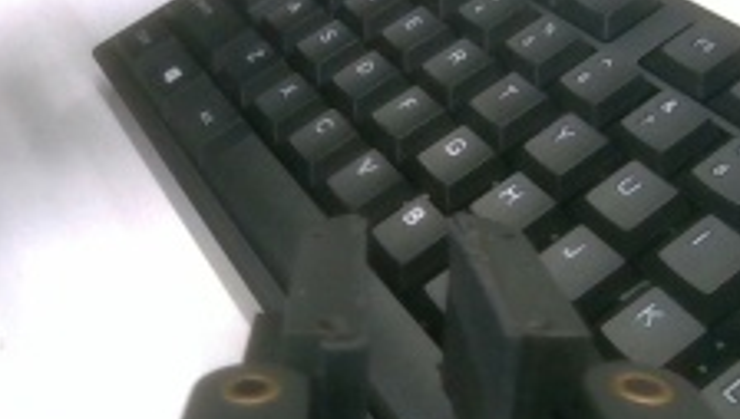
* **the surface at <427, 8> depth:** 202 millimetres
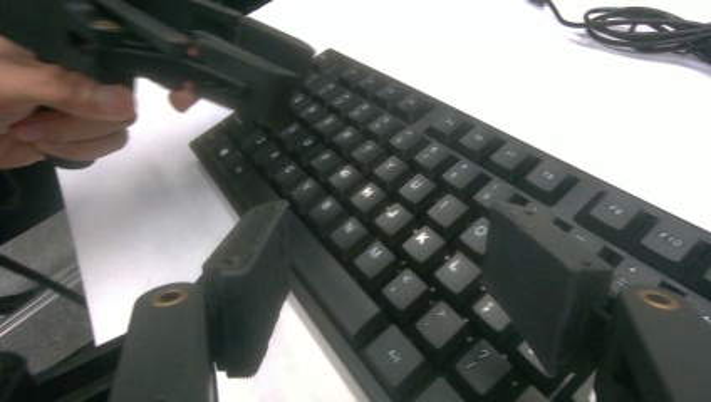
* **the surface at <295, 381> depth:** 151 millimetres
